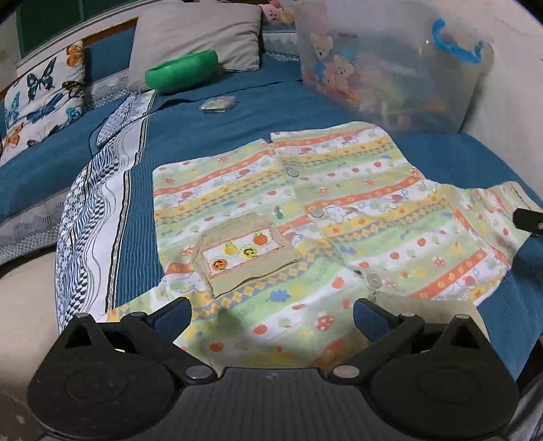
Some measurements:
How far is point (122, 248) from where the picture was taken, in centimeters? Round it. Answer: 24 cm, roughly.
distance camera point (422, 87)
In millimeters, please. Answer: It's roughly 318 mm from the lens.
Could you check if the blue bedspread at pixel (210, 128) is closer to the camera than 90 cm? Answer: yep
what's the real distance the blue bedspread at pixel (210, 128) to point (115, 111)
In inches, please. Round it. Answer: It comes to 25 in.
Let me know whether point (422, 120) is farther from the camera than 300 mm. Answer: yep
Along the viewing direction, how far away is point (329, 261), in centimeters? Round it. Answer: Roughly 19 cm from the viewpoint.
